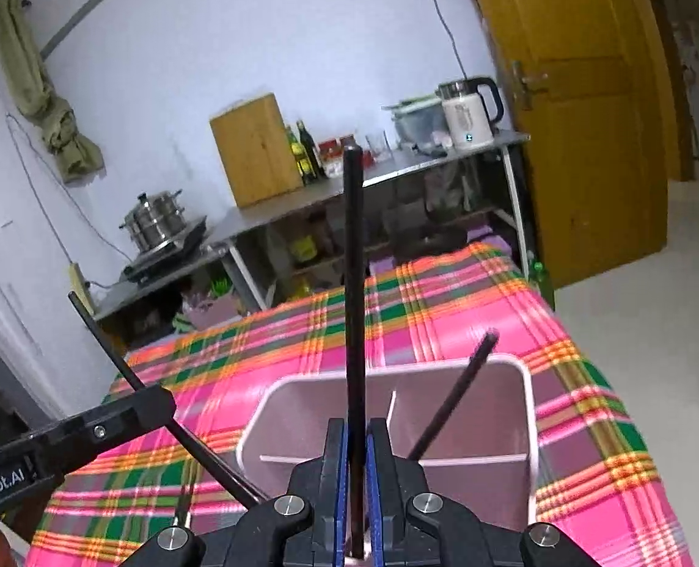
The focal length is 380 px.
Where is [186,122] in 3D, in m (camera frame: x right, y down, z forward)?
(-0.714, -0.738, 1.456)

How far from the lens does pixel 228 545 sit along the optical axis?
61mm

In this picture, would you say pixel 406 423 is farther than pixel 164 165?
No

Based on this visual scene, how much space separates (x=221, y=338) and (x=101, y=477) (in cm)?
31.0

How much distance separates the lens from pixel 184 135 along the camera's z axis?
1479 millimetres

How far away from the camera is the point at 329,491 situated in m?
0.078

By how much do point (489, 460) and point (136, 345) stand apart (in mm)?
1660

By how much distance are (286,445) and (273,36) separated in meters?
1.637

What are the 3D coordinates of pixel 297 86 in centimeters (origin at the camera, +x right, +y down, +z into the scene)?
(-21.7, -83.9, 143.0)

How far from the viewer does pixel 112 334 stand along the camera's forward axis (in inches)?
54.21

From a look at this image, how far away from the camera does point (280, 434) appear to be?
211 millimetres

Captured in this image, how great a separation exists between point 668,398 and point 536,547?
4.236 ft

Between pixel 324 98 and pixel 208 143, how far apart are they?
532 millimetres

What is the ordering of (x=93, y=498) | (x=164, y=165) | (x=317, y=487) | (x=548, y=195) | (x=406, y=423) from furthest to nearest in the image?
(x=164, y=165) > (x=548, y=195) > (x=93, y=498) > (x=406, y=423) > (x=317, y=487)

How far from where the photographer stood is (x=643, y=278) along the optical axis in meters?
1.346

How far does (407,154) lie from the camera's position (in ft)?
4.571

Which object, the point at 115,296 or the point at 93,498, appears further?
the point at 115,296

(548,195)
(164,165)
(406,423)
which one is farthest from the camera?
(164,165)

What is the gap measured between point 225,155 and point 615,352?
1.733 metres

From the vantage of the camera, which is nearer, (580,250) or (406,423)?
(406,423)

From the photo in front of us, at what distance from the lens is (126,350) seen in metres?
1.442

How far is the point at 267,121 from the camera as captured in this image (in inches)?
56.54

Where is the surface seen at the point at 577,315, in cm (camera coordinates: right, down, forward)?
(91.9, 10.3, 132.3)
